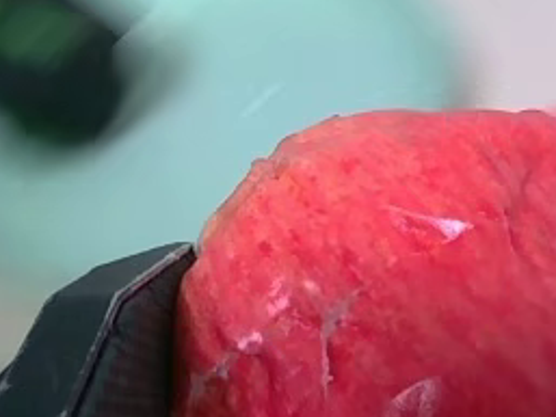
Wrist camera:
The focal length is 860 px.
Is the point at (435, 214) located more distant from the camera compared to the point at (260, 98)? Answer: no
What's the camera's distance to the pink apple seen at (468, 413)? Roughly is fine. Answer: 7 centimeters
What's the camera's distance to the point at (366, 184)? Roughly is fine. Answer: 8 centimeters
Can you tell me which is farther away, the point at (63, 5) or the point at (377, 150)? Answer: the point at (63, 5)
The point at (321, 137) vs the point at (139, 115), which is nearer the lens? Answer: the point at (321, 137)
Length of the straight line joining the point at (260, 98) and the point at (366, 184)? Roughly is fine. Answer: 23 centimeters
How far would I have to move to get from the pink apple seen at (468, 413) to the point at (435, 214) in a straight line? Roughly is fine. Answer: 2 centimeters
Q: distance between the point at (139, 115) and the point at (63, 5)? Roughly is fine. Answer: 5 centimeters
